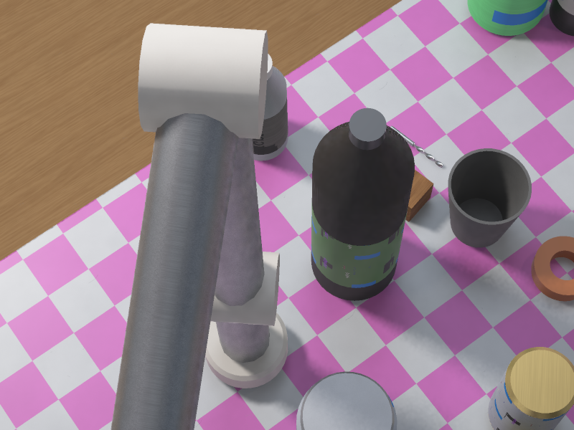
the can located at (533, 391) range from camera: 1.12m
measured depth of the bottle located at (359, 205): 1.07m
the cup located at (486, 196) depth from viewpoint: 1.32m
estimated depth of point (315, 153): 1.09m
